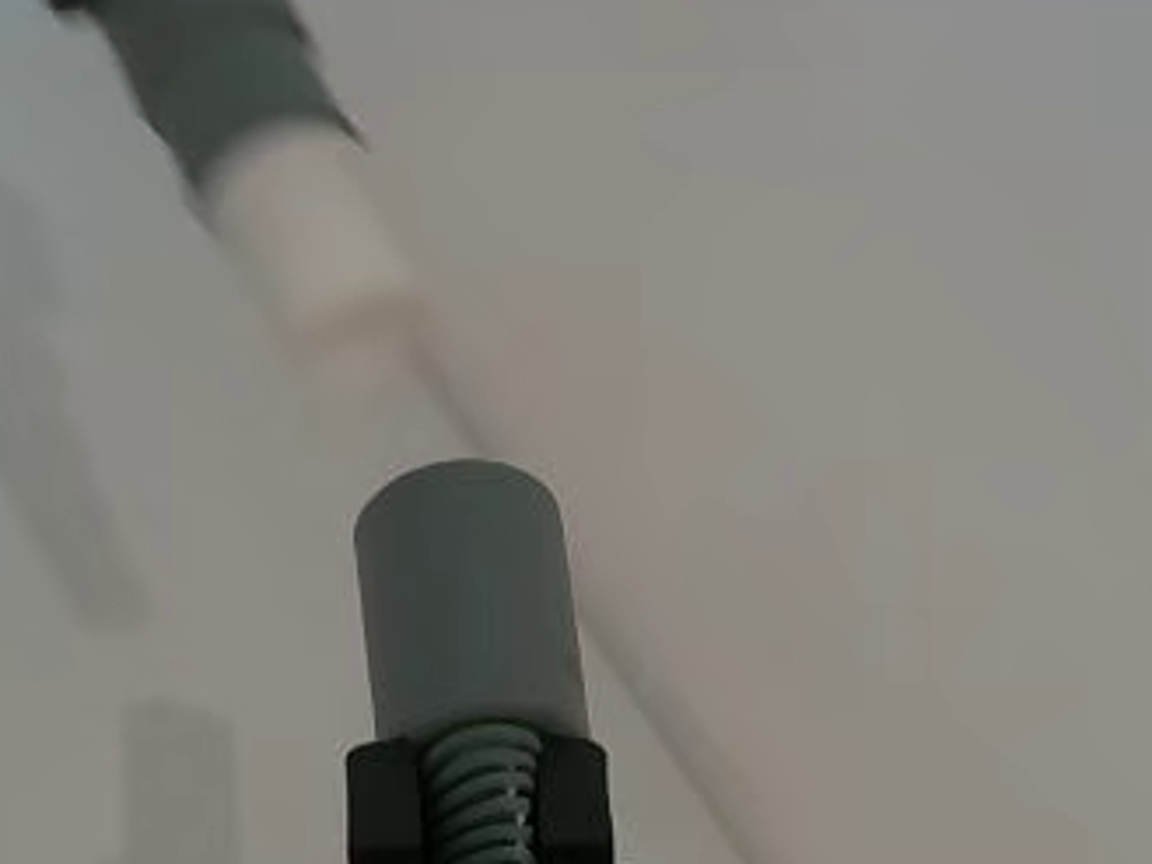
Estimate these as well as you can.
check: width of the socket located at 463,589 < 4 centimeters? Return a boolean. true
